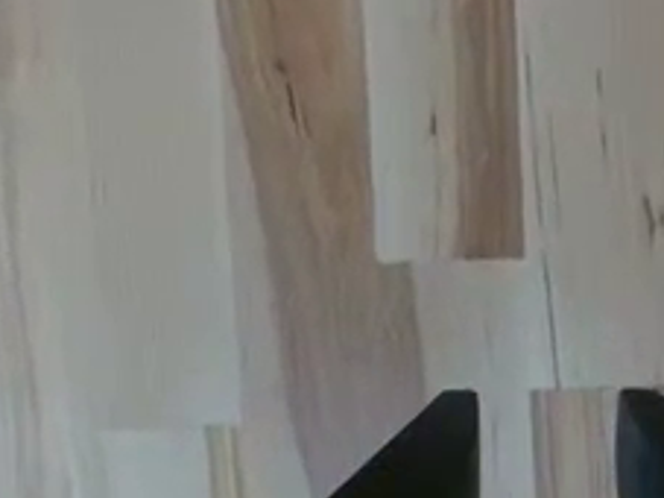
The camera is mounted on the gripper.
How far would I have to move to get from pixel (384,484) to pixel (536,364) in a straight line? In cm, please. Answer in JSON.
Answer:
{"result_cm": 21}
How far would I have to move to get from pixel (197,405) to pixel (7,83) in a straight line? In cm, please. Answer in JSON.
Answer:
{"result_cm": 11}
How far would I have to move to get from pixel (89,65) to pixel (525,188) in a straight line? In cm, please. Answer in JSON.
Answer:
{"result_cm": 14}
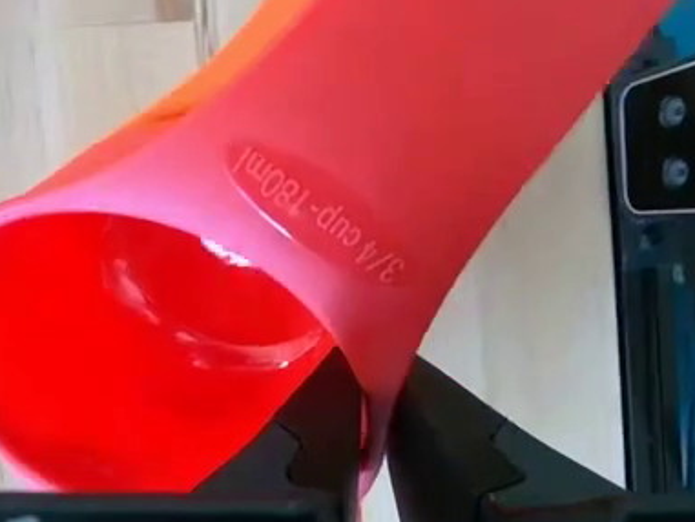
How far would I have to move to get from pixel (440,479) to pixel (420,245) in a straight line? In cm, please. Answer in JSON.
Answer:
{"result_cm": 3}
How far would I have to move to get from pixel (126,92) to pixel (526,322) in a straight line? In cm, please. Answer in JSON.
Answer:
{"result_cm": 16}
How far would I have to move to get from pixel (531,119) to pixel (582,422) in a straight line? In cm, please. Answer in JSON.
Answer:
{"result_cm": 16}
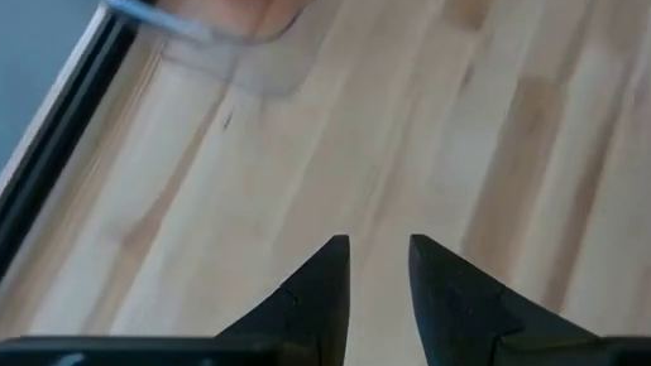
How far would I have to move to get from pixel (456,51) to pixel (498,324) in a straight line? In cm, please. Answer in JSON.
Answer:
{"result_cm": 33}
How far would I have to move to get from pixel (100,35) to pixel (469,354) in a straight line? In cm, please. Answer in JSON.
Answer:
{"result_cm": 38}
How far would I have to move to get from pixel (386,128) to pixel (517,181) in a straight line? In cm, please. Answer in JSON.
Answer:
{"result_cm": 11}
